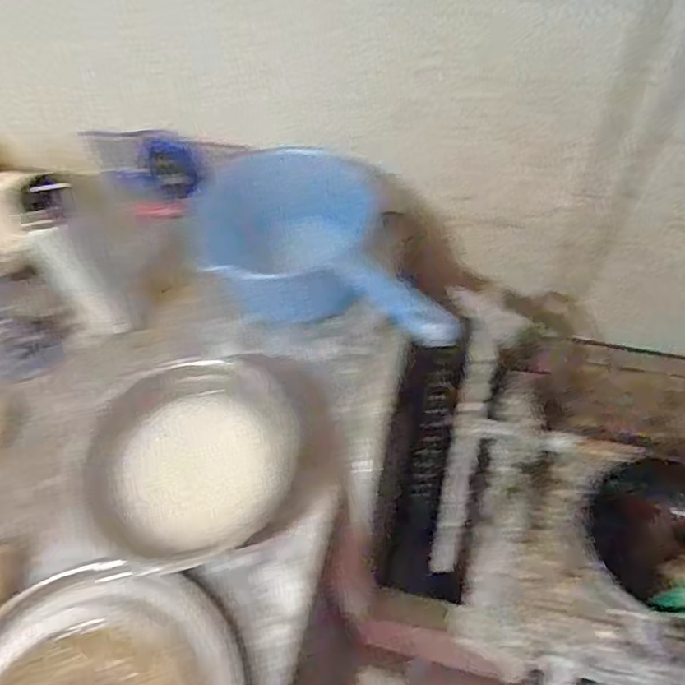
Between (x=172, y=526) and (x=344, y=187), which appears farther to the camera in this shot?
(x=344, y=187)

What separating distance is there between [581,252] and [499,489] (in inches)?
12.07

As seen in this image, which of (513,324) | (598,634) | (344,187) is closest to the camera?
(598,634)

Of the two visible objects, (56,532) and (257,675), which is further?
(56,532)

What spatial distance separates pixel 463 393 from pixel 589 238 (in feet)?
1.042

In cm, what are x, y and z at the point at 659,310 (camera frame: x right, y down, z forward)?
(37.9, -3.8, 68.5)

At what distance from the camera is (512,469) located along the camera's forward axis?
1.965 feet

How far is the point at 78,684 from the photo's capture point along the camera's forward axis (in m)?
0.455

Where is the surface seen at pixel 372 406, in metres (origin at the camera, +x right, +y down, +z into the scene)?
(0.031, 0.064, 0.575)

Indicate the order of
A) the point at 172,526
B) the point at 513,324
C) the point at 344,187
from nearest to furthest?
the point at 172,526
the point at 344,187
the point at 513,324

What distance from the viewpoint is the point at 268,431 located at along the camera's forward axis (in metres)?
0.521

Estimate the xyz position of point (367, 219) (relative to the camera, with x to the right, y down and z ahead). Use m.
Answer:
(0.029, -0.138, 0.653)

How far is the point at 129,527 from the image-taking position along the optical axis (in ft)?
1.659

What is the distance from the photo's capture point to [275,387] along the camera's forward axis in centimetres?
53.9

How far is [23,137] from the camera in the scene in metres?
0.789

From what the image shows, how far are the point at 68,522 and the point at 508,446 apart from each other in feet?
1.424

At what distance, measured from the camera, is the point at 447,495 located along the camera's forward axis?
47.5 cm

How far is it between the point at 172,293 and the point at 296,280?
0.490ft

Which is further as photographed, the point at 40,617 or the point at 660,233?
the point at 660,233

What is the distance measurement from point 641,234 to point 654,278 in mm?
61

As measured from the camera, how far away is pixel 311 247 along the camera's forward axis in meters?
0.669

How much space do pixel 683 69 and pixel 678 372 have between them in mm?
332

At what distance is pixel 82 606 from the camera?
0.492m
